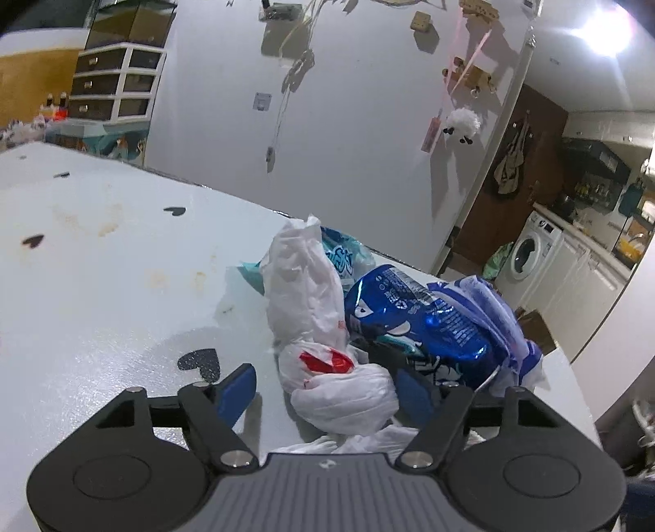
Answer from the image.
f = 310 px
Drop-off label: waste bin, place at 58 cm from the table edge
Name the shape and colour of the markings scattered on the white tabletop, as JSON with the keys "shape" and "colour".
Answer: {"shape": "heart", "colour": "black"}
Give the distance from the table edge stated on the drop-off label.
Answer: 58 cm
What's the distance to the shiny blue snack wrapper seen at x=418, y=315 from the camera position? Report lengths in inches. No need to be exact. Answer in JSON.
Answer: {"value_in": 7}
If I'm looking through this camera, how far away is the pale teal packet seen at x=342, y=256? Report lengths in inches. No need to be exact. Answer in JSON.
Answer: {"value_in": 9}
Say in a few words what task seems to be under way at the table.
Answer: Clearing wrappers and bags off the table
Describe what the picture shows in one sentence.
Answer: A black gripper with blue pads reaches towards a pile of plastic bags and shiny packaging on a white table, with a kitchen area and a washing machine in the background.
